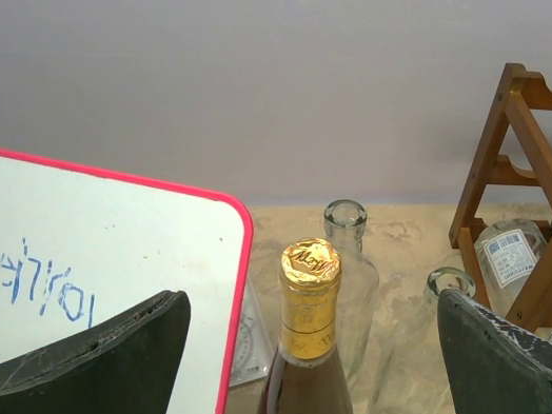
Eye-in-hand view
[request] The whiteboard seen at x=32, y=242 is on the left or the right of the end effector?
[reply] left
[request] Gripper needs to go left or right to reach the gold-capped brown bottle seen at x=304, y=413?
[reply] left
[request] Looking at this photo, what's the depth of the whiteboard? Write numbers in words.
[reply] thirty-five centimetres
